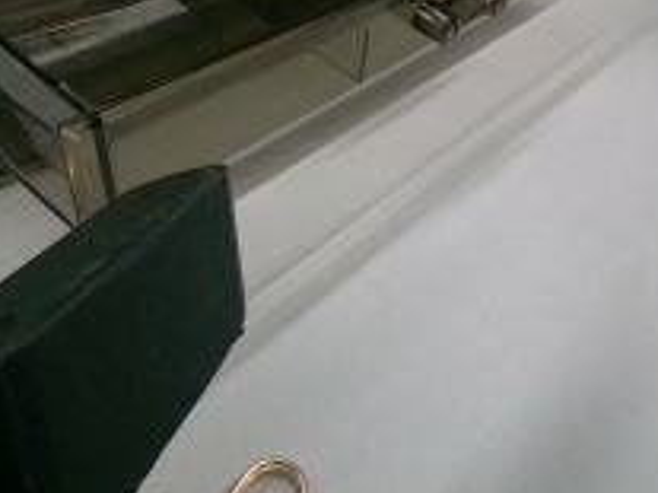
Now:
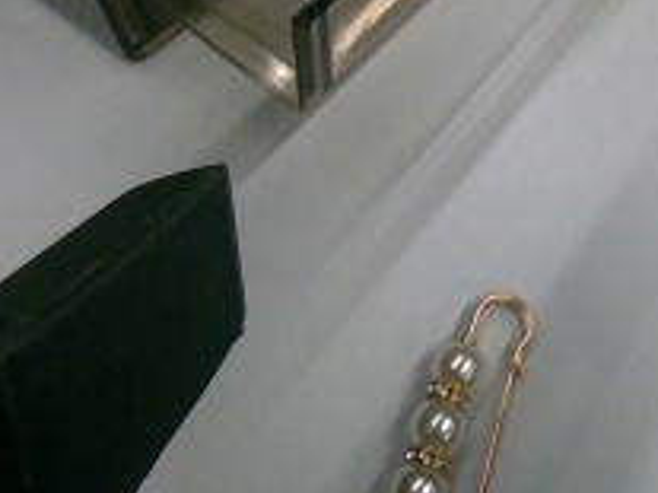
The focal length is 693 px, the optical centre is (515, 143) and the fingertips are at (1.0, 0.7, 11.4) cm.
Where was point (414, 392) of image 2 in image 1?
out of view
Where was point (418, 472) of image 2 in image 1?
out of view
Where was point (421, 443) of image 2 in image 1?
out of view
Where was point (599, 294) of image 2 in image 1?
[398, 471]
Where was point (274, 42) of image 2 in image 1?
[61, 161]
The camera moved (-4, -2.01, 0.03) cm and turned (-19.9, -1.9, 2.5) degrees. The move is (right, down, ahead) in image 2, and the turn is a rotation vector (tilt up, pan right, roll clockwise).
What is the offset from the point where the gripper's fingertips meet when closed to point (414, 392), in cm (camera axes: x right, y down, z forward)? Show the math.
Match in image 1: out of view, so can't triangulate
Depth by eye ≈ 15.5 cm
Right of the camera = (x − centre x) × depth ÷ focal length = (414 − 515) × 15.5 ÷ 693 = -2.3 cm
Down from the camera = (y − centre y) × depth ÷ focal length = (392 − 143) × 15.5 ÷ 693 = 5.6 cm
From the fingertips = (right, down, depth) − fingertips = (-2.3, 5.6, 15.5) − (1.0, 0.7, 11.4) = (-3.3, 4.9, 4.1) cm
Would the fingertips close on that exact spot? no
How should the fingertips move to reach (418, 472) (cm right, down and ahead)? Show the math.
Match in image 1: out of view, so can't triangulate
Depth by eye ≈ 13.9 cm
Right of the camera = (x − centre x) × depth ÷ focal length = (418 − 515) × 13.9 ÷ 693 = -1.9 cm
Down from the camera = (y − centre y) × depth ÷ focal length = (472 − 143) × 13.9 ÷ 693 = 6.6 cm
From the fingertips = (right, down, depth) − fingertips = (-1.9, 6.6, 13.9) − (1.0, 0.7, 11.4) = (-2.9, 5.9, 2.5) cm
Would the fingertips close on that exact spot? no
